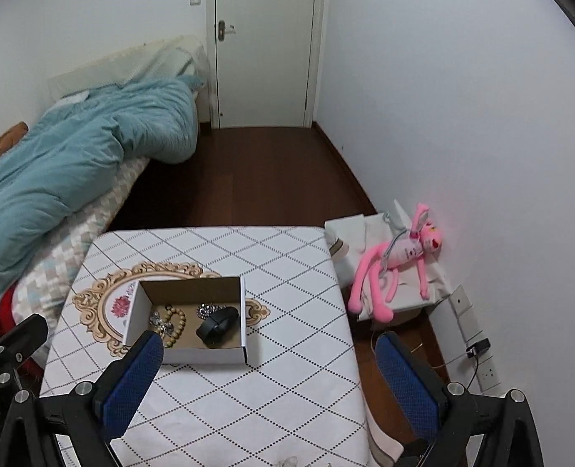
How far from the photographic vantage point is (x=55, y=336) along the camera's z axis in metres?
0.32

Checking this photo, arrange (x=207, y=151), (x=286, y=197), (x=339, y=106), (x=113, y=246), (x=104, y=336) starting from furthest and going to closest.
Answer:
(x=207, y=151) > (x=339, y=106) > (x=286, y=197) > (x=113, y=246) > (x=104, y=336)

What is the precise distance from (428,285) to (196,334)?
76.0 cm

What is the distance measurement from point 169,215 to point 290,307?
105.0 cm

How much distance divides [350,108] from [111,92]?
183.4 centimetres

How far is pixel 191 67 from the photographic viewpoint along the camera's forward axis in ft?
5.30

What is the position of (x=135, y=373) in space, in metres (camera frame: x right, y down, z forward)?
(-0.055, 0.050, 0.071)

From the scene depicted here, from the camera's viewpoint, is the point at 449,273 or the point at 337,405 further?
the point at 449,273

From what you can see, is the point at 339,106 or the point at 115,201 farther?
the point at 339,106

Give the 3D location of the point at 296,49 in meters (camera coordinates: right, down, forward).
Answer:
(0.109, -1.568, 1.774)

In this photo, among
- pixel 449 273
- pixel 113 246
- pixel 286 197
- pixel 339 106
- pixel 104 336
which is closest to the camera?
pixel 104 336

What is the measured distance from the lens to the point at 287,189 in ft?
4.90

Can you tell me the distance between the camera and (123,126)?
2.253 ft

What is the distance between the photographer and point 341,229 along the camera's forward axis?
95.7cm

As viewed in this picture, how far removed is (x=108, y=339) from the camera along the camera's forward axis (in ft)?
1.13

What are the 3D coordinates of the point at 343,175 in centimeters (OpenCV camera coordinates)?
(37.8, -39.9, 168.8)

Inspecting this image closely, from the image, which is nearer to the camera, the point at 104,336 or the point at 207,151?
the point at 104,336

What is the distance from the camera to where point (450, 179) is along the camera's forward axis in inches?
28.03

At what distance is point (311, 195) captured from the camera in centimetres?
147.2

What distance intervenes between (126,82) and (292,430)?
7.944 ft

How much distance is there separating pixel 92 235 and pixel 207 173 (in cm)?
110.2

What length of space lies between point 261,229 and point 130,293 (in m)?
0.31

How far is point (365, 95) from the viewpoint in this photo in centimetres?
123.0
